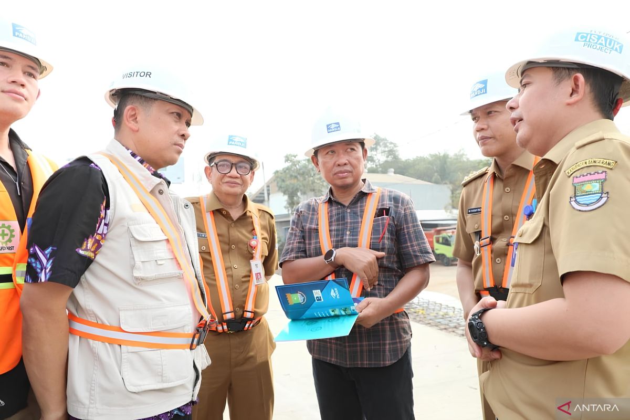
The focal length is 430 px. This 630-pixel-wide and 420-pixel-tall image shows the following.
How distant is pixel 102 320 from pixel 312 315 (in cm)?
101

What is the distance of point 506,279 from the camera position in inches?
90.5

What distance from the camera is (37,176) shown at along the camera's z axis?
2.13m

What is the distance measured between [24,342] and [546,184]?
198cm

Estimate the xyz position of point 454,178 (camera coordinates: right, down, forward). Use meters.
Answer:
(4.45, -1.01, 13.80)

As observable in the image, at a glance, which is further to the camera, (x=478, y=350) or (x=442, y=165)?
(x=442, y=165)

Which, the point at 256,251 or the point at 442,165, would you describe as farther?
the point at 442,165

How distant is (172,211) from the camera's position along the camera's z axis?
1.96 m

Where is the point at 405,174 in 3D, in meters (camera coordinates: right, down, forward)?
(2.89, -1.14, 13.88)

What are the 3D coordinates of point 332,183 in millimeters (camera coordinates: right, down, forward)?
(114, -178, 2896)

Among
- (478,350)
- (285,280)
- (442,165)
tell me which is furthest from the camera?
(442,165)

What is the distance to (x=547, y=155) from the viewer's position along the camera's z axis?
141cm

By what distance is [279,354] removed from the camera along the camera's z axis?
20.0ft

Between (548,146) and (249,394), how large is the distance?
2488mm

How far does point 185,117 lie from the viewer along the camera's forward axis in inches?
84.6

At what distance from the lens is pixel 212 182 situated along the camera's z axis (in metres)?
3.46

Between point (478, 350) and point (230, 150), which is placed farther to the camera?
point (230, 150)

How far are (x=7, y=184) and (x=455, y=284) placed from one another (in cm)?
1164

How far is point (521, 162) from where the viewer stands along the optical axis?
2465 millimetres

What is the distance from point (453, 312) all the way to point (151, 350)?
7.43m

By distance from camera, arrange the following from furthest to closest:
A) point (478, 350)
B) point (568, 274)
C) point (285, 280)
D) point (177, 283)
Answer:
point (285, 280)
point (177, 283)
point (478, 350)
point (568, 274)

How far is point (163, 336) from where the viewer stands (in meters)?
1.73

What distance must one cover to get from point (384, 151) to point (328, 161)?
1237cm
